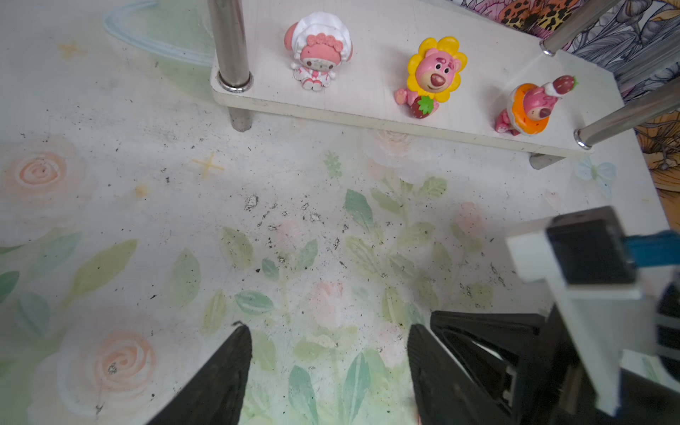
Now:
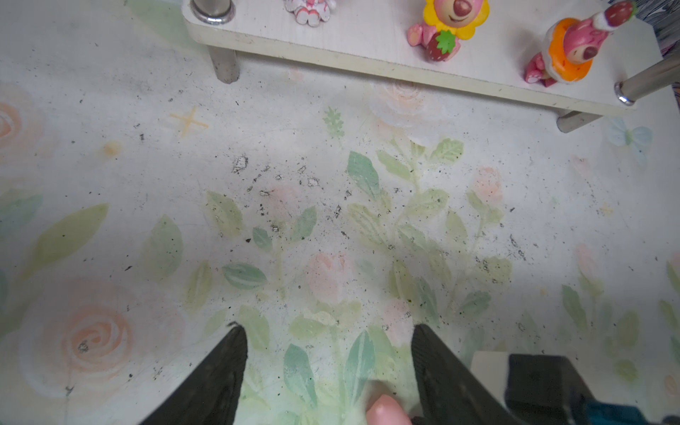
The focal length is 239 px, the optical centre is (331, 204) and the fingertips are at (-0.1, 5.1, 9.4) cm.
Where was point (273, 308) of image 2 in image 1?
[280, 332]
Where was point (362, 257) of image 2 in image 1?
[358, 284]
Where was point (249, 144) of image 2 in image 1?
[259, 184]
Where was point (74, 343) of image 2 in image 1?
[105, 365]
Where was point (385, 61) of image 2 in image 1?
[377, 118]
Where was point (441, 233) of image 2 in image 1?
[428, 262]
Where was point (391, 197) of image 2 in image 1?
[384, 229]
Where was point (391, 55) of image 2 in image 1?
[382, 112]
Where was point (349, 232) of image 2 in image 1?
[346, 262]
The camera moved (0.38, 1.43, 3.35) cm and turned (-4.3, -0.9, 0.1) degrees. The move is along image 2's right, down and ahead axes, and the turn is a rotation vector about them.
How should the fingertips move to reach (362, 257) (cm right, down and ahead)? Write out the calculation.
Match in image 1: (358, 284)
Lens distortion: small
Corrected for the turn = (358, 284) rotated by (4.3, 0.9, -0.1) degrees = (361, 265)
Disparity in y = 265 - 257 = 8 px, too small to triangulate
Depth ~ 23.3 cm
Right of the camera ~ 3.0 cm
Down from the camera ~ 4.8 cm
Offset = (right, down, depth) - fingertips = (3.0, 4.8, 23.3) - (-0.1, 5.1, 9.4) = (3.1, -0.3, 13.9) cm
Would closing now pinch that exact spot? no
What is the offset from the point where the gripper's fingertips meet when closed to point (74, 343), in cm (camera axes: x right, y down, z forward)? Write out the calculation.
Match in image 1: (105, 365)
Lens distortion: small
Corrected for the turn = (105, 365) rotated by (4.3, 0.9, -0.1) degrees = (122, 338)
Disparity in x = 122 - 74 = 48 px
Pixels from centre = 122 - 331 = -209 px
Depth = (focal length * move right - pixels from centre * move ahead) / disparity = (239 * 0.38 - (-209) * 3.35) / 48 = (90.82 - (-700.15)) / 48 = 790.97 / 48 = 16.5 cm
Right of the camera ~ -17.8 cm
Down from the camera ~ 9.1 cm
Offset = (right, down, depth) - fingertips = (-17.8, 9.1, 16.5) - (-0.1, 5.1, 9.4) = (-17.7, 4.0, 7.1) cm
Would closing now pinch that exact spot? no
